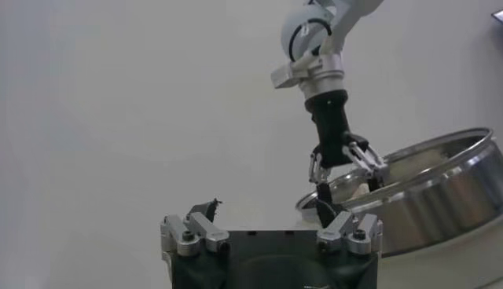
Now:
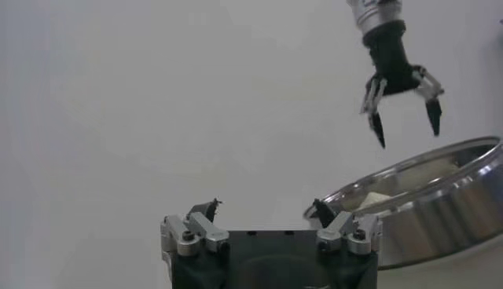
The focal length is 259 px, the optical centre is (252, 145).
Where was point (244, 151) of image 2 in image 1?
[238, 144]
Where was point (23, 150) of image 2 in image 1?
[10, 145]
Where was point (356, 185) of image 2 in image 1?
[348, 176]
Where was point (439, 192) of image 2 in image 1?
[429, 182]
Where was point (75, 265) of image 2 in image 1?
[68, 260]
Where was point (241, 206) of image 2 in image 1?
[235, 199]
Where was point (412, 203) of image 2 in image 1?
[402, 194]
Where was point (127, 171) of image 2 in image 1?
[119, 165]
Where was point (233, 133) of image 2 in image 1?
[226, 126]
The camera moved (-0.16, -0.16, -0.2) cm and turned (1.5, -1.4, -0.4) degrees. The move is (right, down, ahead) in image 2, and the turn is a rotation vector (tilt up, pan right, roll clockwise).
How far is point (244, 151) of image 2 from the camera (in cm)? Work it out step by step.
Same point in image 1: (238, 144)
Lens distortion: small
Corrected for the turn = (238, 144) rotated by (-1.5, 1.4, 0.4) degrees = (244, 151)
Shift in x = 244 − 244 = 0 px, too small to triangulate
Estimated depth ≈ 69.2 cm
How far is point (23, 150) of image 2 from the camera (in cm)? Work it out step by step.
Same point in image 1: (10, 145)
Lens distortion: small
Corrected for the turn = (10, 145) rotated by (-1.5, 1.4, 0.4) degrees = (22, 150)
Shift in x = 22 − 23 = -1 px, too small to triangulate
Estimated depth ≈ 65.3 cm
